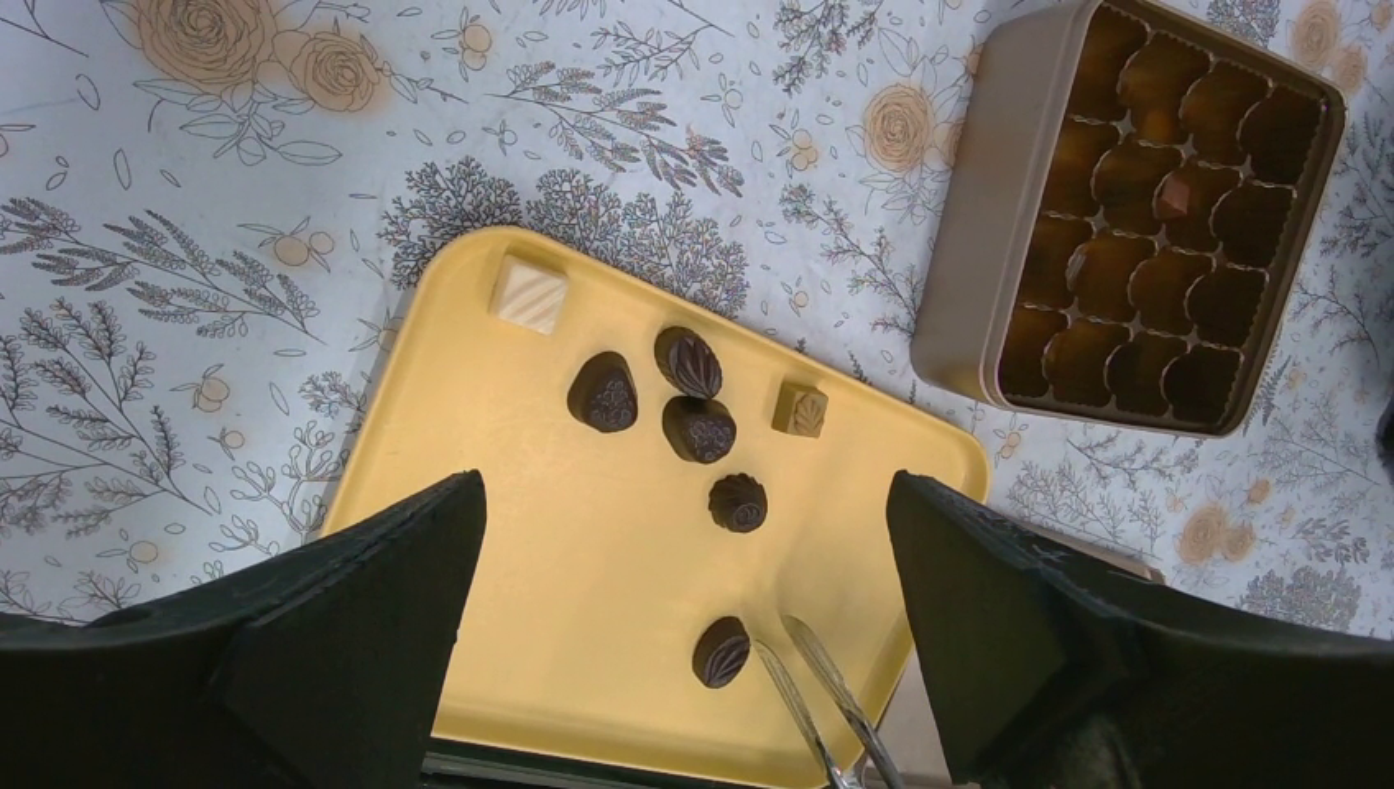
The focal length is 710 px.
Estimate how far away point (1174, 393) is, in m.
0.372
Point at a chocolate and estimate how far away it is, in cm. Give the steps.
Location: (699, 428)
Opposite edges: (663, 429), (735, 429)
Size in the image = 735 − 663 = 72 px
Actual size ≈ 3.3 cm
Depth = focal length × actual size / size in the image = 710 × 3.3 / 72 = 32.5 cm
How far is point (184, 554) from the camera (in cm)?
27.3
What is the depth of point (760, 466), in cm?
34.8
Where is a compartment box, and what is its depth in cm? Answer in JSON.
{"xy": [1135, 214], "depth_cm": 34.0}
